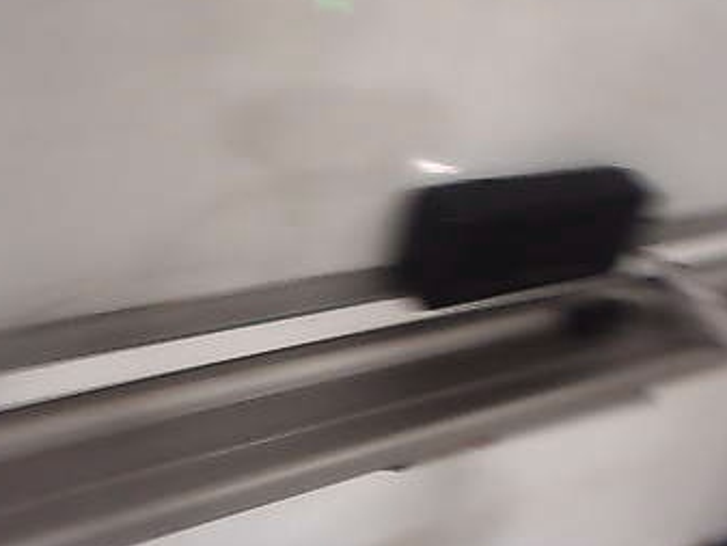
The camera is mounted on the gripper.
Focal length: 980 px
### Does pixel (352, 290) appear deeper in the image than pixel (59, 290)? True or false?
true

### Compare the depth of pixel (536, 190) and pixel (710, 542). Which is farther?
pixel (710, 542)

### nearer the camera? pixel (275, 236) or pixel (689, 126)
pixel (275, 236)

